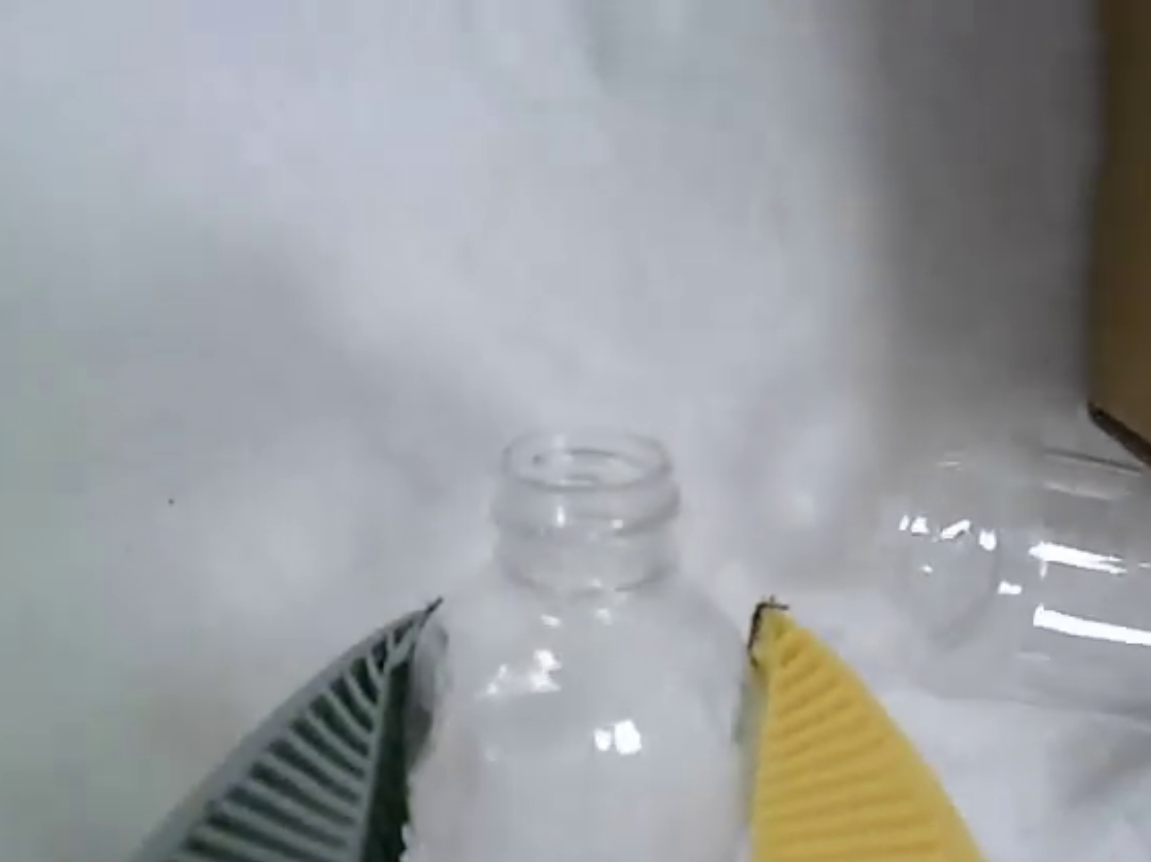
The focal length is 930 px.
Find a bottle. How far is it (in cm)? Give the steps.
Position in the image: (578, 778)
Edge pixels: (430, 710), (737, 710)
Size in the image = 737 - 430 = 307 px
Physical size: about 3.6 cm
Depth = focal length * physical size / size in the image = 930 * 3.6 / 307 = 10.9 cm
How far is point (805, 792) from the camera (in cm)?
9.4
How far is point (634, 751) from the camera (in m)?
0.11
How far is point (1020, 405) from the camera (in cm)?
16.0
